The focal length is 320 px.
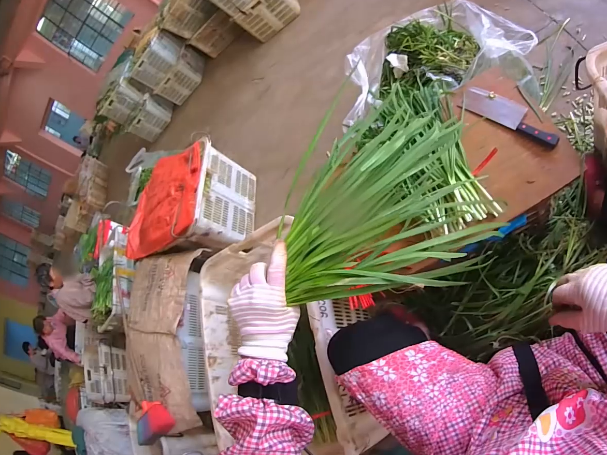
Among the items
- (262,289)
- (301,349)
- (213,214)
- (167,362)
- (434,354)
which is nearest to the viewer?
(262,289)

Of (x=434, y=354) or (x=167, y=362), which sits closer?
(x=434, y=354)

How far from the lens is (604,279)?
0.777ft

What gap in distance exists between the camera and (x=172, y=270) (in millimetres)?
1215

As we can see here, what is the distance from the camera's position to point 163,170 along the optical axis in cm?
152.8

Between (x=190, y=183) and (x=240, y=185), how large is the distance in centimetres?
30.6

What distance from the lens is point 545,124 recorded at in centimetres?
50.8

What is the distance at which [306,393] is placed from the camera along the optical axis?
915mm

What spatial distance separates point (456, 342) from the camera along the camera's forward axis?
2.121 ft

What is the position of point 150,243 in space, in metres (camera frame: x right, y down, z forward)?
(-0.717, 0.090, 1.374)

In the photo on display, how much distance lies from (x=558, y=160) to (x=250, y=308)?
24.10 inches

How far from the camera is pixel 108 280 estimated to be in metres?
1.789

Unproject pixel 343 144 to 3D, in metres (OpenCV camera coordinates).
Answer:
(0.059, -0.123, 0.462)

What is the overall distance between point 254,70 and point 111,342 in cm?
253.6

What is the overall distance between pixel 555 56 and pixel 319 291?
3.729ft

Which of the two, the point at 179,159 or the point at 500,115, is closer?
the point at 500,115

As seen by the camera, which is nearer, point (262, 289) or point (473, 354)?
point (262, 289)

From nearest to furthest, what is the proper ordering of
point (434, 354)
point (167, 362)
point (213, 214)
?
point (434, 354), point (167, 362), point (213, 214)

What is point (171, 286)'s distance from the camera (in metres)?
1.182

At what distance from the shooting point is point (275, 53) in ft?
6.781

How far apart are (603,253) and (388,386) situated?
468mm

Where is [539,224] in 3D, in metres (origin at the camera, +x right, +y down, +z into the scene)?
(0.569, 0.009, 0.624)

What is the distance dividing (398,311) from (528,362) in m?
0.472
